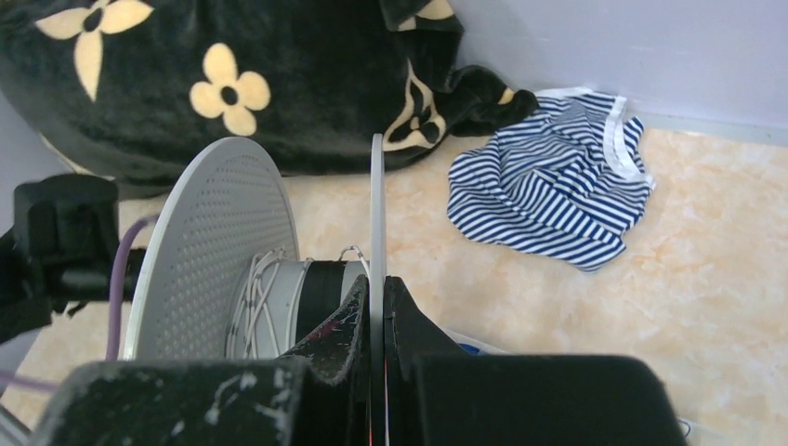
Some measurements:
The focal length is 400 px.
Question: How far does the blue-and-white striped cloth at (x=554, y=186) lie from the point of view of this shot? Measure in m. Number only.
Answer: 0.476

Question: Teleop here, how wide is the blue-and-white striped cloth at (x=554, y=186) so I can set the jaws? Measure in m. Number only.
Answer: 0.203

